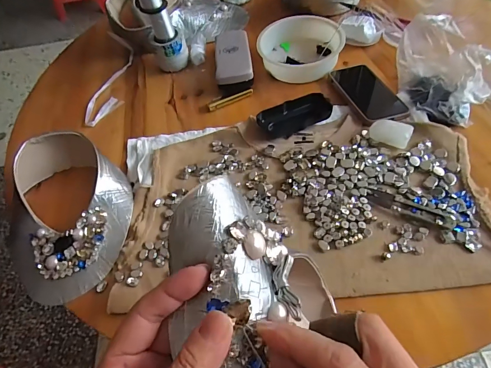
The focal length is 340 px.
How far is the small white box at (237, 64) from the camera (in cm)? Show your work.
Edge pixels: (233, 30), (235, 91)
Physical size parallel to the image plane ~ 11.2 cm
Apparent size = sqrt((235 - 233)**2 + (91 - 30)**2) = 61 px
Distance from the camera = focal length * physical size / apparent size = 340 * 11.2 / 61 = 62.4 cm
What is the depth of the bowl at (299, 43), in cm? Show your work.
Edge pixels: (256, 44), (345, 44)
Physical size parallel to the image plane ~ 16.0 cm
Apparent size = 345 - 256 = 89 px
Distance from the camera = focal length * physical size / apparent size = 340 * 16.0 / 89 = 61.1 cm
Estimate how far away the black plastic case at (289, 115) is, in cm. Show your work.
Edge pixels: (260, 129), (330, 102)
Physical size parallel to the image plane ~ 11.3 cm
Apparent size = sqrt((330 - 260)**2 + (129 - 102)**2) = 75 px
Distance from the camera = focal length * physical size / apparent size = 340 * 11.3 / 75 = 51.2 cm
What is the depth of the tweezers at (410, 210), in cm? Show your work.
Edge pixels: (367, 193), (456, 225)
Physical size parallel to the image plane ~ 11.4 cm
Apparent size = sqrt((456 - 367)**2 + (225 - 193)**2) = 95 px
Distance from the camera = focal length * physical size / apparent size = 340 * 11.4 / 95 = 40.8 cm
